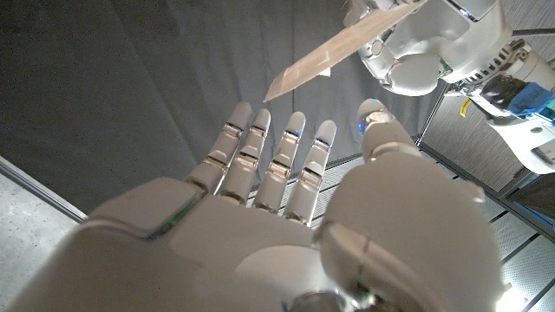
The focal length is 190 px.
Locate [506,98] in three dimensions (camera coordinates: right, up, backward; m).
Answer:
(0.236, 0.062, -0.201)

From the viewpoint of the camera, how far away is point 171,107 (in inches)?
19.92

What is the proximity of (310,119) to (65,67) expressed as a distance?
2.066 feet

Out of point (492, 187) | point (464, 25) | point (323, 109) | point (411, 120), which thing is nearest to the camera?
point (464, 25)

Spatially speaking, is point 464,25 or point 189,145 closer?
point 464,25

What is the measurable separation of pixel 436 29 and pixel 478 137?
210.6cm

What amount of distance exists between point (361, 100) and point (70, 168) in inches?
37.32

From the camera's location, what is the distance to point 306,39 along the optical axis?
0.54m

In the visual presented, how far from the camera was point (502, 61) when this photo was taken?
0.648 ft

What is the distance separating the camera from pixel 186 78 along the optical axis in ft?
1.56

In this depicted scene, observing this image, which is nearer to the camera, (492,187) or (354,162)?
(354,162)

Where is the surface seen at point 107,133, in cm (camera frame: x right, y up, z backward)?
(-44.3, 6.8, -49.1)

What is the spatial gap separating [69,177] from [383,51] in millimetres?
774

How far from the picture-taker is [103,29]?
0.37 metres

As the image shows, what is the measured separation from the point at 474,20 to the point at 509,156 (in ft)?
6.86

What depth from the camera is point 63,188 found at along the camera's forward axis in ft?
1.78

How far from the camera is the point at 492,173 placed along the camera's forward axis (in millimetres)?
1649

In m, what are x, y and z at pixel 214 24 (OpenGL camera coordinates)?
(-0.149, 0.288, -0.434)

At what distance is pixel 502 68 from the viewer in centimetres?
19.9

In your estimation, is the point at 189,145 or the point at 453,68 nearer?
the point at 453,68

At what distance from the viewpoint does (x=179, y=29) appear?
415mm

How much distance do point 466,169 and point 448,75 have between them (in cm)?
221.6

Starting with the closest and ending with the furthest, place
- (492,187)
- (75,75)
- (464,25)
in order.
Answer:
1. (464,25)
2. (75,75)
3. (492,187)
